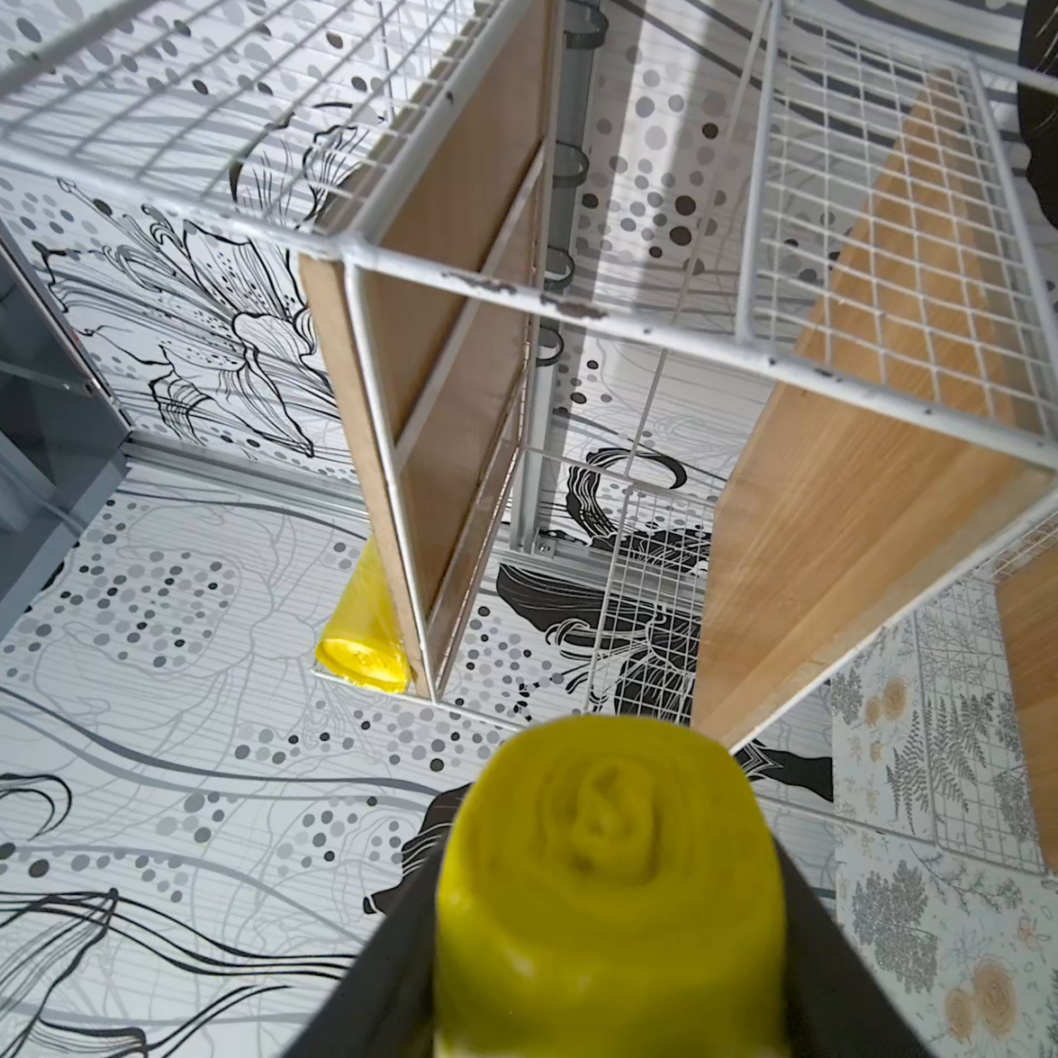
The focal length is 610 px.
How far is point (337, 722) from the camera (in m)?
0.679
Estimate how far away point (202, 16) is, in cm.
39.0
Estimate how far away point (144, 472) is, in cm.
78.2
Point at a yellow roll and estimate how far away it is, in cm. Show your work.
Location: (610, 872)
Endpoints: (438, 887), (781, 887)
Size in pixels = 781 - 438 = 343 px
True size ~ 4.0 cm
Depth = focal length * true size / size in pixels = 610 * 4.0 / 343 = 7.1 cm
